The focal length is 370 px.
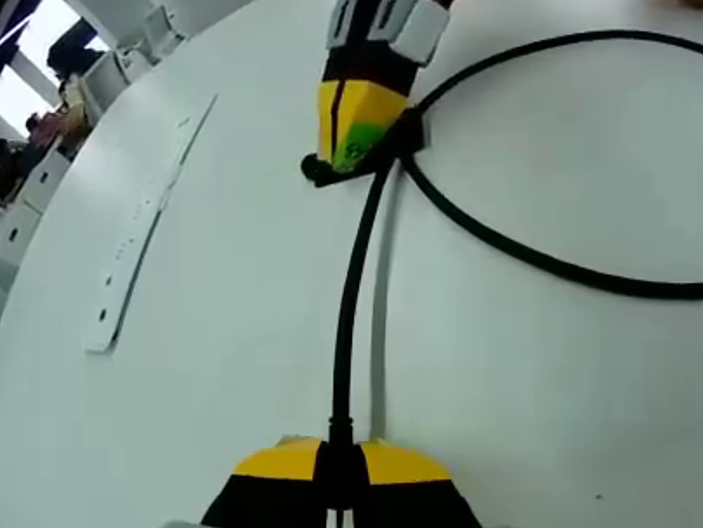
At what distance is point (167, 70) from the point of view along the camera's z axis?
0.619m

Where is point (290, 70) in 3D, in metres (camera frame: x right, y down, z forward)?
(-0.055, -0.182, 0.307)

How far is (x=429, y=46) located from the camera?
0.155 metres

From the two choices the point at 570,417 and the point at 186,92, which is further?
the point at 186,92

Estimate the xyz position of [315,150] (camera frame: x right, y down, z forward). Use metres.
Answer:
(-0.023, -0.072, 0.223)

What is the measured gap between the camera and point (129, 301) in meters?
0.243

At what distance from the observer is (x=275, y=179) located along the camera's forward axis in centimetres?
22.6

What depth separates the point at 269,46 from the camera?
37.9cm

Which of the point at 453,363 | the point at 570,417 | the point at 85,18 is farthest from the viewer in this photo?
the point at 85,18

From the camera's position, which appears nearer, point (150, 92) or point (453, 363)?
point (453, 363)

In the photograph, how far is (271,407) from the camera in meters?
0.149

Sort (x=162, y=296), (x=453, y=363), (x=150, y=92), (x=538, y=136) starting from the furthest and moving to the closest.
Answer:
(x=150, y=92), (x=162, y=296), (x=538, y=136), (x=453, y=363)

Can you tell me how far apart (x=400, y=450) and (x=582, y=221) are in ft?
0.365

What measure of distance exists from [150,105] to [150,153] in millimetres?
233

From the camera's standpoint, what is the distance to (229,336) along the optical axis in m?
0.179

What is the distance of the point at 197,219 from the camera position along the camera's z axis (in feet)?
0.814

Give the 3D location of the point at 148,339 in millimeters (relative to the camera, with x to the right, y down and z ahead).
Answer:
(-133, 50, 210)

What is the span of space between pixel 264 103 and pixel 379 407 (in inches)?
10.62

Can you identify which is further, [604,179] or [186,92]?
[186,92]

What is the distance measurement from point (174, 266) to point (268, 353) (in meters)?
0.116

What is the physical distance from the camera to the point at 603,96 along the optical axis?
5.80 inches

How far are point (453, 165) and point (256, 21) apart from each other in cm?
51.4

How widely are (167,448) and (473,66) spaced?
0.282m
